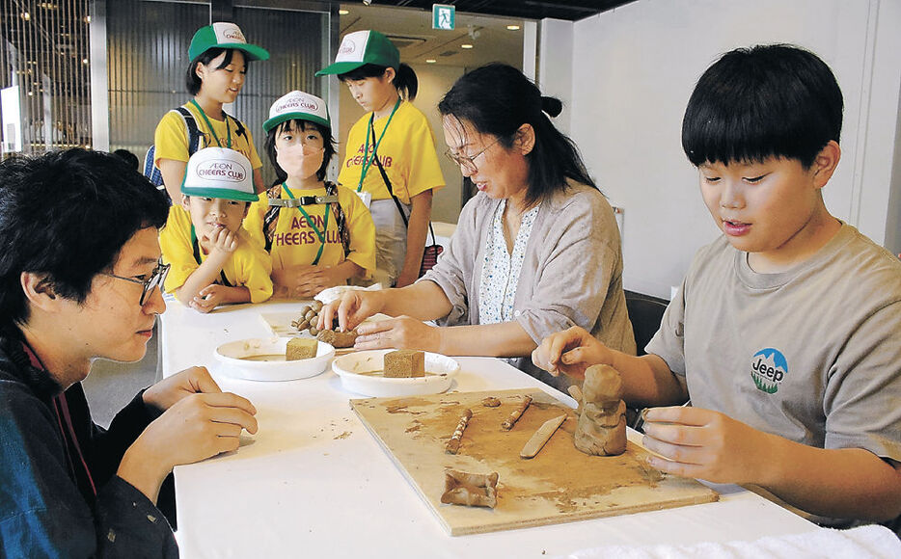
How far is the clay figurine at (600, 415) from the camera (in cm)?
123.9
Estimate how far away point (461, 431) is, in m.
1.28
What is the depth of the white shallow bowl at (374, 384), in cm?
161.2
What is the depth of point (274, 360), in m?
1.74
